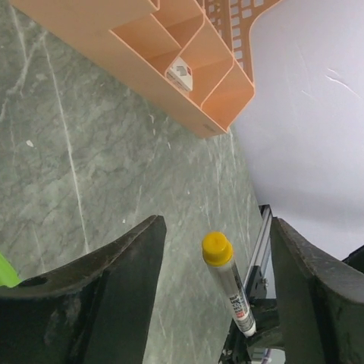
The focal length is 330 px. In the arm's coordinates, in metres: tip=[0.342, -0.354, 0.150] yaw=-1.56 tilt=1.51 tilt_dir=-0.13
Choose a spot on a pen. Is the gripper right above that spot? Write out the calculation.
Pen: at (232, 292)
Where the gripper would land: (9, 257)
Offset right in the image ≈ 0.005 m
Offset up in the image ≈ -0.030 m
Image right, in the arm's axes = (cos(yaw), sin(yaw)) = (cos(-1.56), sin(-1.56)) = (0.011, -1.000)
Image up, in the arm's axes = (-sin(yaw), cos(yaw)) = (1.000, 0.011)
Move = offset right * image right + offset up * image up = 0.005 * (0.011, -1.000) + (-0.030) * (1.000, 0.011) = (-0.030, -0.005) m
Goal = tip + move = (0.342, -0.354) + (-0.030, -0.005) = (0.312, -0.359) m
Length of the move = sqrt((-0.030)^2 + (-0.005)^2) = 0.030 m
Lined up (within 0.02 m)? 0.030 >= 0.02, so no
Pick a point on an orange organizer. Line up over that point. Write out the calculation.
Orange organizer: at (160, 68)
Where the gripper would land: (9, 257)
Offset right in the image ≈ 0.055 m
Offset up in the image ≈ 0.207 m
Image right, in the arm's axes = (cos(yaw), sin(yaw)) = (cos(-1.56), sin(-1.56)) = (0.011, -1.000)
Image up, in the arm's axes = (-sin(yaw), cos(yaw)) = (1.000, 0.011)
Move = offset right * image right + offset up * image up = 0.055 * (0.011, -1.000) + 0.207 * (1.000, 0.011) = (0.208, -0.053) m
Goal = tip + move = (0.342, -0.354) + (0.208, -0.053) = (0.550, -0.407) m
Length of the move = sqrt(0.208^2 + (-0.053)^2) = 0.215 m
Lined up already (within 0.02 m)? 0.215 >= 0.02, so no
